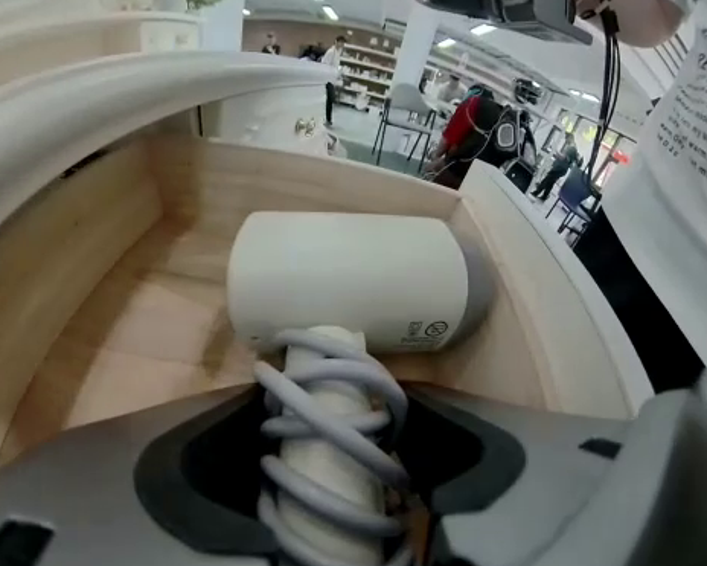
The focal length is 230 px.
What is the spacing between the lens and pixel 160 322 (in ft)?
0.376

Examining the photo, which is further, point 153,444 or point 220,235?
point 220,235

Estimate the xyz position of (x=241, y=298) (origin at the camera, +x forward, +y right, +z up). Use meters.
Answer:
(0.083, -0.043, -0.006)

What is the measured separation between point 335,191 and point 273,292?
94 mm

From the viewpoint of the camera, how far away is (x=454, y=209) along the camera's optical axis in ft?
0.518

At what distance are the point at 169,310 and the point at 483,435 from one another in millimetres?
168

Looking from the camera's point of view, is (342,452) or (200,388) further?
(200,388)

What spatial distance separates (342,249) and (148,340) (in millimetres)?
128

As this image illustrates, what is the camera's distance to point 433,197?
0.504 ft

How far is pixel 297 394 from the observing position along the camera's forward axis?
0.069 meters

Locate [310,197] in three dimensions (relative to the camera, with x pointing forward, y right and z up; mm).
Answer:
(151, -29, 59)

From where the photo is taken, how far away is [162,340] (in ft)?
0.358

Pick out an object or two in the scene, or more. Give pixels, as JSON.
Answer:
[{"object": "drawer floor", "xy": [136, 339]}]

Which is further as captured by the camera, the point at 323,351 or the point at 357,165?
the point at 357,165

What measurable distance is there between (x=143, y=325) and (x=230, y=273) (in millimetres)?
92

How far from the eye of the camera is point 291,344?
3.38 inches

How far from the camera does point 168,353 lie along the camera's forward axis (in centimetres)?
10.7

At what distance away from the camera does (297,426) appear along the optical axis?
6.7cm
